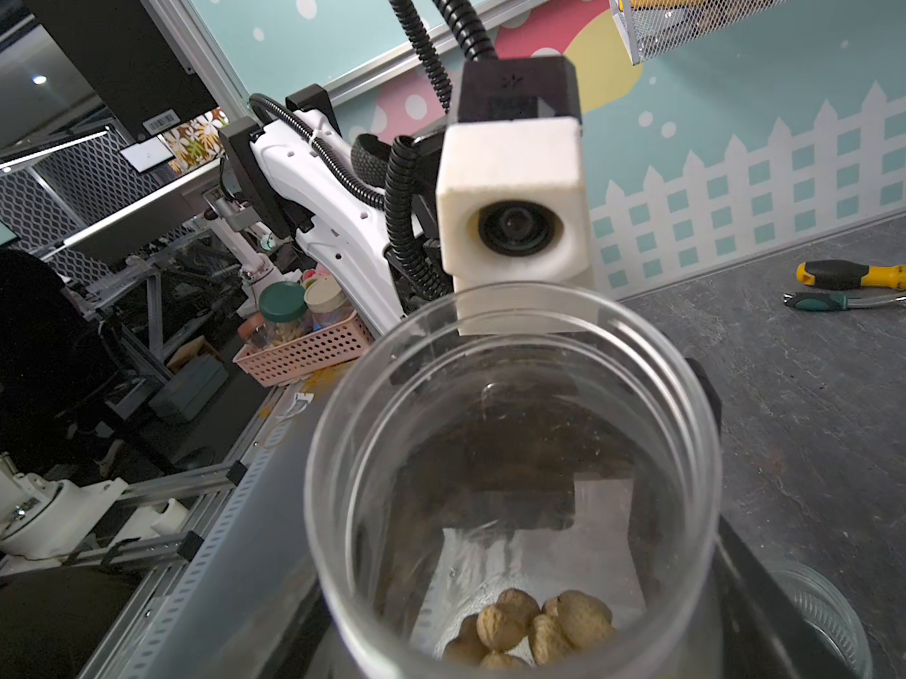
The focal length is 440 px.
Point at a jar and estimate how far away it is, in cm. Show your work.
Position in the image: (288, 318)
Endpoints: (277, 282), (292, 340)
Size in the image = √((292 − 277)² + (340 − 282)²) = 60 px
Physical size ≈ 10.6 cm
Depth = focal length × physical size ÷ size in the image = 440 × 10.6 ÷ 60 = 77.7 cm
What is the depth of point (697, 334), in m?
0.579
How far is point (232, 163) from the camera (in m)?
0.372
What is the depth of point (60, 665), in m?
0.559
